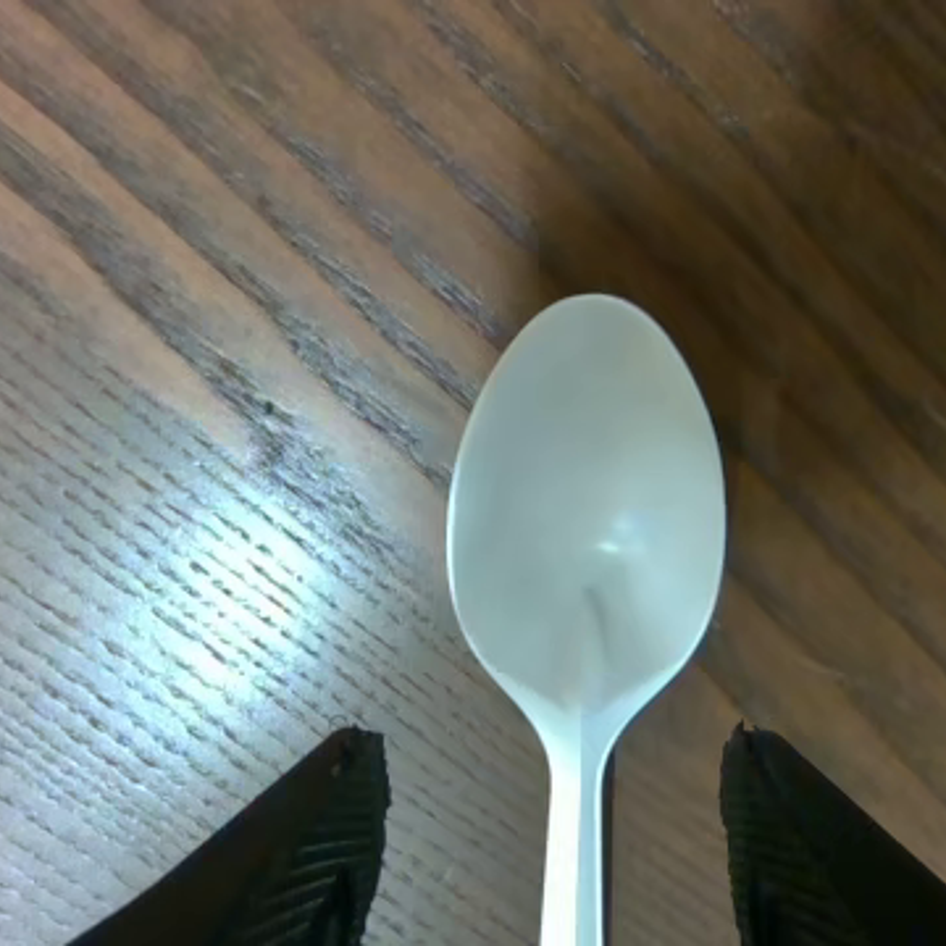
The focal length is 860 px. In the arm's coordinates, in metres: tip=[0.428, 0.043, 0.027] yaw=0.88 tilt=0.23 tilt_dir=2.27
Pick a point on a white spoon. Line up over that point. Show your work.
White spoon: at (589, 537)
Spot straight below the gripper: (530, 673)
Gap right in the picture ≈ 0.008 m
Gap up in the picture ≈ 0.019 m
Picture right, in the arm's axes = (cos(yaw), sin(yaw)) = (cos(0.88), sin(0.88)) = (0.637, 0.771)
Picture up, in the arm's axes = (-sin(yaw), cos(yaw)) = (-0.771, 0.637)
Move = gap right × picture right + gap up × picture up = 0.008 × (0.637, 0.771) + 0.019 × (-0.771, 0.637) = (-0.010, 0.018) m
New position = tip + move = (0.428, 0.043) + (-0.010, 0.018) = (0.418, 0.061) m
Distance to move = √((-0.010)² + 0.018²) = 0.021 m
Lined up already (within 0.02 m)? 0.021 ≥ 0.02, so no
